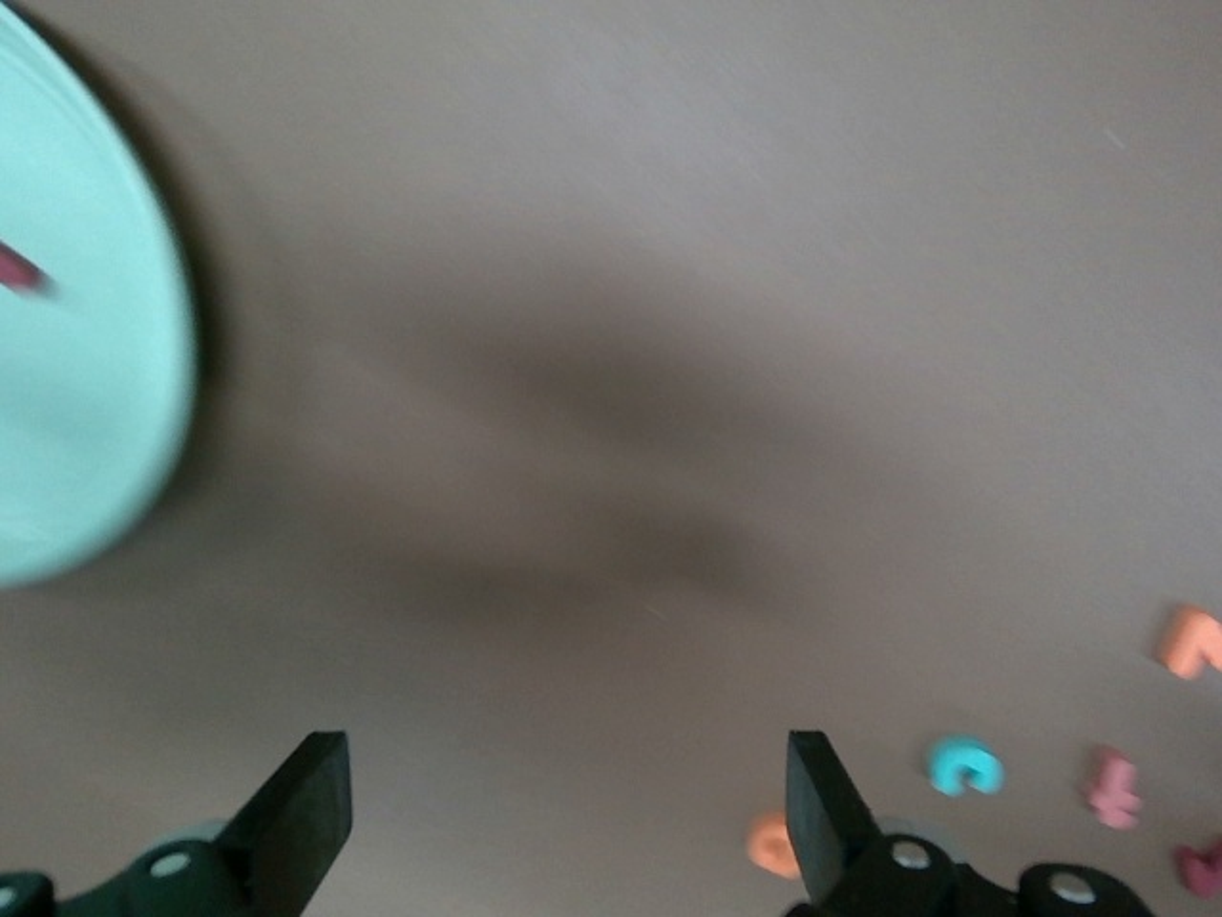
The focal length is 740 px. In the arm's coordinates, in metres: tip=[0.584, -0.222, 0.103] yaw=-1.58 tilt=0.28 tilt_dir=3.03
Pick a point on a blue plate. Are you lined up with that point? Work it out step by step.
Blue plate: at (96, 339)
Spot straight below the gripper: (596, 529)
Offset right in the image ≈ -0.163 m
Offset up in the image ≈ 0.074 m
Image right, in the arm's axes = (cos(yaw), sin(yaw)) = (cos(-1.58), sin(-1.58)) = (-0.009, -1.000)
Image up, in the arm's axes = (-sin(yaw), cos(yaw)) = (1.000, -0.009)
Move = offset right × image right + offset up × image up = -0.163 × (-0.009, -1.000) + 0.074 × (1.000, -0.009) = (0.075, 0.162) m
Goal = tip + move = (0.584, -0.222) + (0.075, 0.162) = (0.659, -0.060) m
Distance to move = √(0.075² + 0.162²) = 0.179 m
Lined up (within 0.02 m)? 0.179 ≥ 0.02, so no
